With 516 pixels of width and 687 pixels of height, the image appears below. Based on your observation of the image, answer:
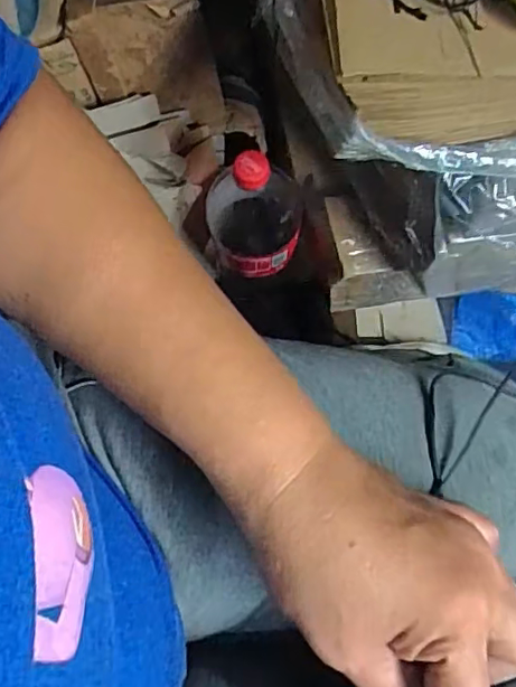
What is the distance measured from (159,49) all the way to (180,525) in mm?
392

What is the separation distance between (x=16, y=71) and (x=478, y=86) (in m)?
0.265

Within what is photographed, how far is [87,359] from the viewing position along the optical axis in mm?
257

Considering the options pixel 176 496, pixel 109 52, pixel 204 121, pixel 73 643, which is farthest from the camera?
pixel 204 121

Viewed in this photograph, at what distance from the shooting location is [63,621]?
192 millimetres

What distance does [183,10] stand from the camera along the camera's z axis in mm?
473

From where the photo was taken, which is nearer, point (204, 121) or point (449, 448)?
point (449, 448)

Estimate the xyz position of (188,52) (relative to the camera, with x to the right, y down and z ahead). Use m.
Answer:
(-0.060, -0.250, 0.521)

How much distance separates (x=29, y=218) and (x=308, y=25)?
0.875 feet

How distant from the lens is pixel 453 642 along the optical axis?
22.8 cm

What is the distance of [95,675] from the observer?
7.85 inches

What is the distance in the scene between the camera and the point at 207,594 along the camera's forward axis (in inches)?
12.16

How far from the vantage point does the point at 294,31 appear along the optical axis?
1.317 ft

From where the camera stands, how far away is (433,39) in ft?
1.189

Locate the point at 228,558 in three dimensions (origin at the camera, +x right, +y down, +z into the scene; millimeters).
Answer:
(-13, 95, 302)

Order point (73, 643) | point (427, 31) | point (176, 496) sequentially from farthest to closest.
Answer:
point (427, 31)
point (176, 496)
point (73, 643)

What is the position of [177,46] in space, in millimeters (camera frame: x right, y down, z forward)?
(-68, -250, 511)

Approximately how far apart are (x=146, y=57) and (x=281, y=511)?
1.387 ft

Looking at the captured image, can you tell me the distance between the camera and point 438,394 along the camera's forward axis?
322 mm

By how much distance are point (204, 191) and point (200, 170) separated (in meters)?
0.022

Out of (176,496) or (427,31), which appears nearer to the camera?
(176,496)

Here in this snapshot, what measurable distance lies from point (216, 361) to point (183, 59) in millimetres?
387

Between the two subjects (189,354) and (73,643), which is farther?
(189,354)
